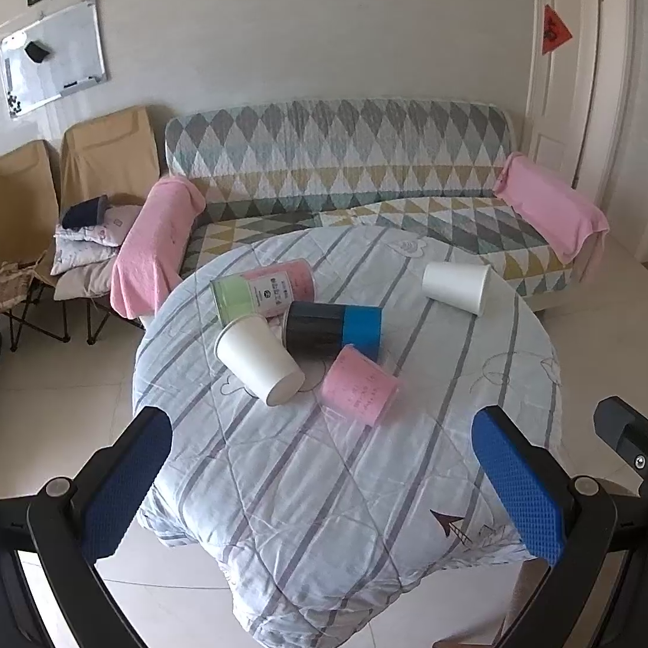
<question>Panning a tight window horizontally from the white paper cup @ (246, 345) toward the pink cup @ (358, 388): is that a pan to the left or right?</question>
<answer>Right.</answer>
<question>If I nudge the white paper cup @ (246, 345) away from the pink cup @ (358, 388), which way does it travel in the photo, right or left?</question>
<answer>Left.</answer>
